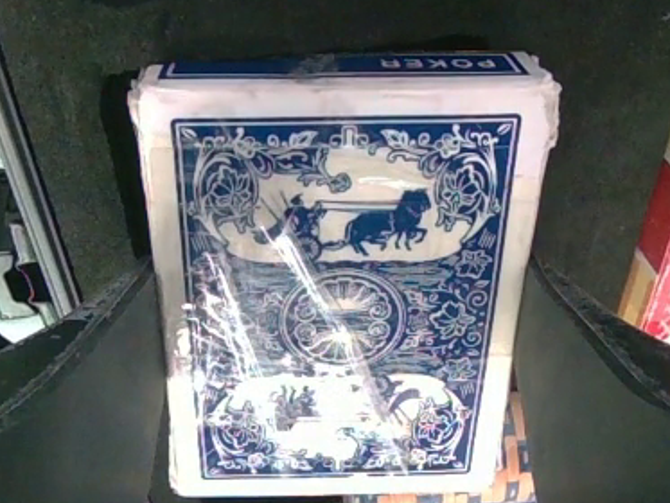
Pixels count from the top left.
Prompt: The spot at (241, 70): more than 16 centimetres from the lens or not? True or false?
Response: false

Prompt: The spot at (584, 207): more than 30 centimetres from the lens or not? True or false?
Response: false

Prompt: The spot at (503, 101): more than 20 centimetres from the lens or not? True or false?
Response: false

